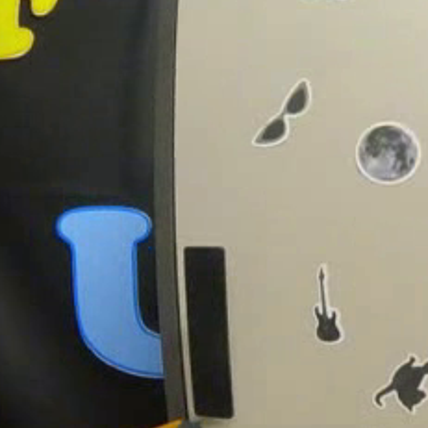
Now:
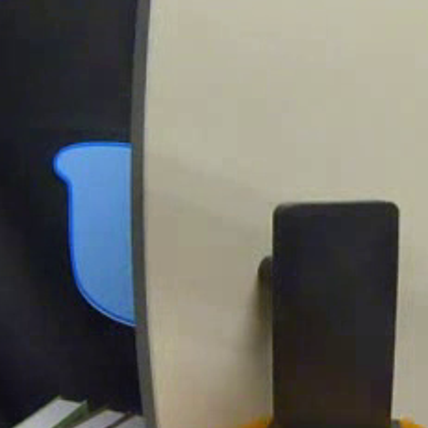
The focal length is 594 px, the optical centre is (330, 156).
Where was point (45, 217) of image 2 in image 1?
[50, 278]
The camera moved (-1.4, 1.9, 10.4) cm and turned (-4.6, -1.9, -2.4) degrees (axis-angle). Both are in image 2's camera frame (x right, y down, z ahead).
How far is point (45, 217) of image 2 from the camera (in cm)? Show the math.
Match in image 1: (50, 278)
Lens distortion: too large to triangulate
Estimated depth ≈ 77.3 cm
